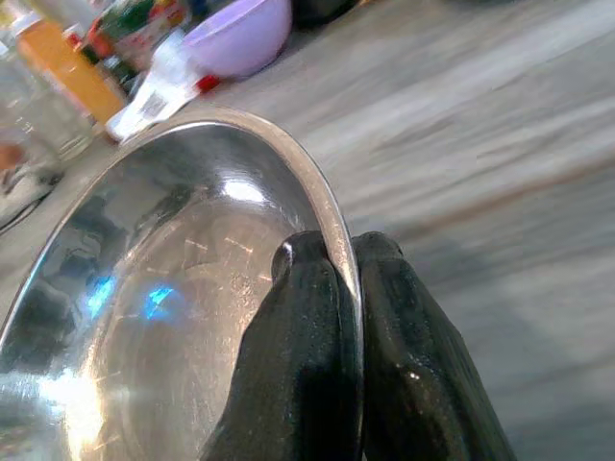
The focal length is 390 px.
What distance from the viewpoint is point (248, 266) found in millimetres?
141

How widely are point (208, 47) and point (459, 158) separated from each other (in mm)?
319

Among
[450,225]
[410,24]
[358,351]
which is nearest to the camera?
[358,351]

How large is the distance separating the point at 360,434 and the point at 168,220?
127 millimetres

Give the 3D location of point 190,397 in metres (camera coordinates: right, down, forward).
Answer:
(-0.041, 0.059, 0.133)

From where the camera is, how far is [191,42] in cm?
39.6

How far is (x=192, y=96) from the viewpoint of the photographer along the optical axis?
46.2cm

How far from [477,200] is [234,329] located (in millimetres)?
96

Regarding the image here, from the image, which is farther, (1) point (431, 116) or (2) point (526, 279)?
(1) point (431, 116)

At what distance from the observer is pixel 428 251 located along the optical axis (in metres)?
0.13

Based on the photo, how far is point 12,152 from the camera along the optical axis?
0.61 meters

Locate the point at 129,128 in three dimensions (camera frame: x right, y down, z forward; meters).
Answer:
(-0.213, -0.115, 0.459)

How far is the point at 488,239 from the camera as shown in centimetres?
12.4

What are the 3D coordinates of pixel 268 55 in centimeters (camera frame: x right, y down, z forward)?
(-4.1, -17.5, 39.8)

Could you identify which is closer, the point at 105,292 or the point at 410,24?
the point at 105,292

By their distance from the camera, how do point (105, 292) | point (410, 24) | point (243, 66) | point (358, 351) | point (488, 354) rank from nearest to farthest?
point (358, 351), point (488, 354), point (105, 292), point (410, 24), point (243, 66)

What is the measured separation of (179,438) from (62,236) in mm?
93

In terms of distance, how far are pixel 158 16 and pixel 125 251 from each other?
1.293 ft

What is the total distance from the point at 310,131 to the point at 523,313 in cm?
17.5

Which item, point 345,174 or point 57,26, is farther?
point 57,26

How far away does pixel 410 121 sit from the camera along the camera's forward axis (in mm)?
197

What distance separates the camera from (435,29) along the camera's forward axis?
0.879 ft

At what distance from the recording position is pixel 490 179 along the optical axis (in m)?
0.14
